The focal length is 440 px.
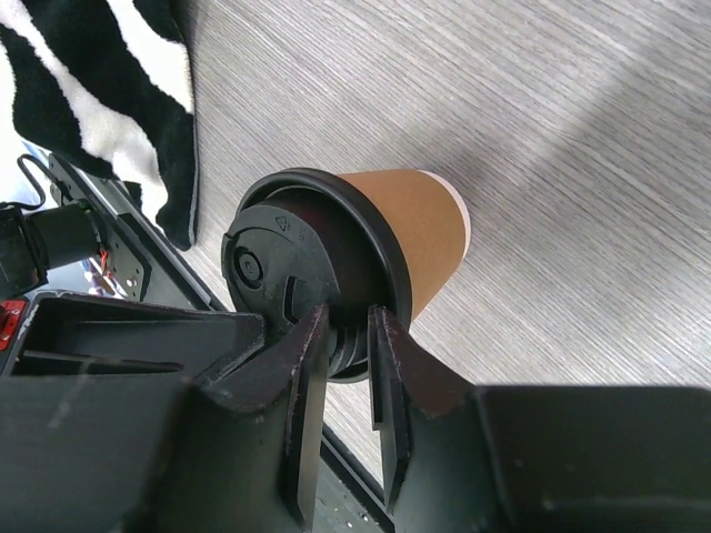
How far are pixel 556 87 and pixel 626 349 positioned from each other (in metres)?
0.12

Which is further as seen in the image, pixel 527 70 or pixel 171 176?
pixel 171 176

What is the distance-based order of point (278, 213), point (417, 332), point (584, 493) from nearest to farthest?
point (584, 493) → point (278, 213) → point (417, 332)

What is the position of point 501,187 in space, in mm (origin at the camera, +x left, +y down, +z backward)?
(-69, -37, -206)

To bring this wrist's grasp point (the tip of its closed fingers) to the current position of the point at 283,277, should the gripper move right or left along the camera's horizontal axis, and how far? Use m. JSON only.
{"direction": "left", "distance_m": 0.024}

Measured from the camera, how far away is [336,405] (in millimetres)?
343

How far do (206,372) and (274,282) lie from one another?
41 millimetres

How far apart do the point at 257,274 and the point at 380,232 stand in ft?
0.18

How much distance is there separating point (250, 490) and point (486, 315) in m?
0.19

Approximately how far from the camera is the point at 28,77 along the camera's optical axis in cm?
27.3

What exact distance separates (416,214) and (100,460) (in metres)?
0.15

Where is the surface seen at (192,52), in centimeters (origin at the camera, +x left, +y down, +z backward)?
(11.6, -15.1, -30.5)

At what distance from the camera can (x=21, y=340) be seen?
0.462ft

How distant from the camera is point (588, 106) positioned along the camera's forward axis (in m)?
0.17

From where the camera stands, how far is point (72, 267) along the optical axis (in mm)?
587

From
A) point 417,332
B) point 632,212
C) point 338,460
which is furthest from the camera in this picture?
point 338,460

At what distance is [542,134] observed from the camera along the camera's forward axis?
0.19 metres

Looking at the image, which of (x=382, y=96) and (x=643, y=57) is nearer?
(x=643, y=57)

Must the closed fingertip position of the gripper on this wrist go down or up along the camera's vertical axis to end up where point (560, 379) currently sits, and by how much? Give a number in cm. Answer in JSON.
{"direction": "down", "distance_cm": 4.0}

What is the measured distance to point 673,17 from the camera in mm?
150

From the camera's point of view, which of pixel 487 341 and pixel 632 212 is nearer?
pixel 632 212

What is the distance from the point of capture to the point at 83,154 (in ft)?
1.06

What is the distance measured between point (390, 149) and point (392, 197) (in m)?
0.08

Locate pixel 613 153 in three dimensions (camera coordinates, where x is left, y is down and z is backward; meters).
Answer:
(-0.103, -0.045, -0.174)

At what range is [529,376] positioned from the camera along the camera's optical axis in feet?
0.76

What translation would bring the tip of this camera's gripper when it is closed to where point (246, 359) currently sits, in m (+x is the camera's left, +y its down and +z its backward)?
(0.040, 0.018, -0.017)

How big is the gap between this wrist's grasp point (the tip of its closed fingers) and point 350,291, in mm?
11
